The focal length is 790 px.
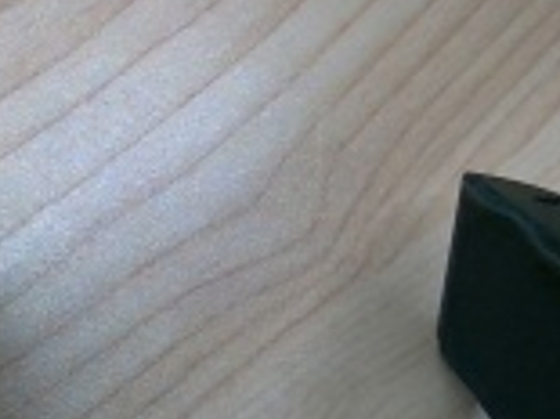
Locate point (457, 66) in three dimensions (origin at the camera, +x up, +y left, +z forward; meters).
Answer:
(0.022, -0.027, 0.132)

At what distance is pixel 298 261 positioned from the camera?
111mm

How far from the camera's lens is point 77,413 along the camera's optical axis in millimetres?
96

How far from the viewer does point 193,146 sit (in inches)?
4.61

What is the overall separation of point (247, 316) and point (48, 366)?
0.03m

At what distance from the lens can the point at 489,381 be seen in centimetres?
8.5

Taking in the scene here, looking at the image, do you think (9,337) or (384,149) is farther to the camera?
(384,149)

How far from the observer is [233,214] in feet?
0.37

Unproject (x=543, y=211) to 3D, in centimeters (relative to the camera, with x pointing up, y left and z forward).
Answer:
(0.0, -2.5, 8.2)

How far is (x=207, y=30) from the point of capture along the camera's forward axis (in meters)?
0.13

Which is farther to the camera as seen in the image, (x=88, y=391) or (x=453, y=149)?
(x=453, y=149)

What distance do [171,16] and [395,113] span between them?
1.54 inches

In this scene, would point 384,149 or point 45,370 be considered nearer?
point 45,370

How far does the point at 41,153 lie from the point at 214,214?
1.07 inches

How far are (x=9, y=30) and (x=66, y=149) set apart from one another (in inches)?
0.98

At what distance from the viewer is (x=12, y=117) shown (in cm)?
11.5

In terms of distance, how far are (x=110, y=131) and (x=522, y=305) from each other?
0.07 metres

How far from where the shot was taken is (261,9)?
13.2cm

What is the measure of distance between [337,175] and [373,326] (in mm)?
24

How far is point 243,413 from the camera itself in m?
0.10

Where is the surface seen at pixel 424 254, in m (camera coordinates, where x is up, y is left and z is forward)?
(-0.006, -0.020, 0.115)
